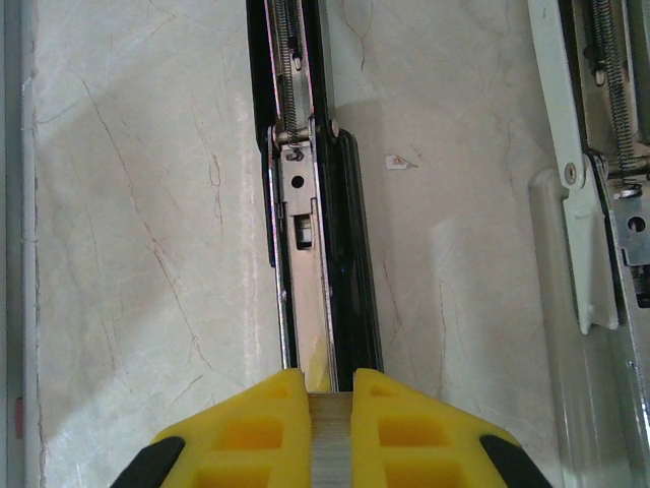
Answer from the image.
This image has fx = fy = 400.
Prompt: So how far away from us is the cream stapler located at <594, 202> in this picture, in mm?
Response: 101 mm

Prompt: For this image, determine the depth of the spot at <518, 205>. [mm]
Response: 131 mm

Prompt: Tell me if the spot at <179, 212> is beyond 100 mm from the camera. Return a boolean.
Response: true

